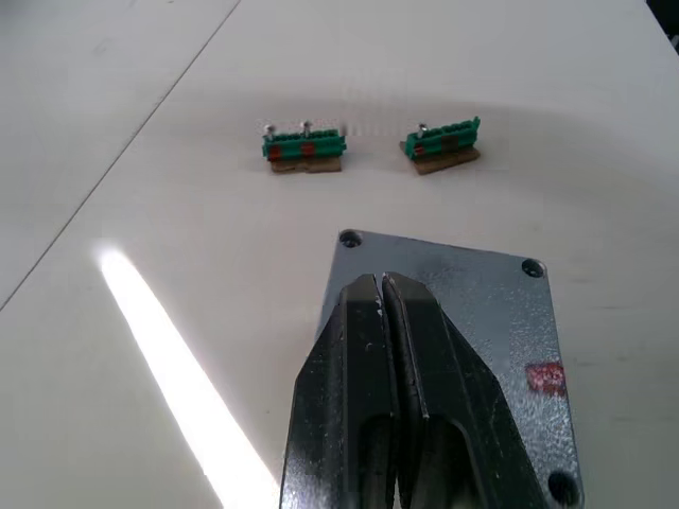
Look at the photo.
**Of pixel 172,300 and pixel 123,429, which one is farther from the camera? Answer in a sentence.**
Pixel 172,300 is the more distant one.

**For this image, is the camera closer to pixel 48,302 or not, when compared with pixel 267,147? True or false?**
True.

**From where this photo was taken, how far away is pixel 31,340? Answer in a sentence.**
The depth is 6.9 in.

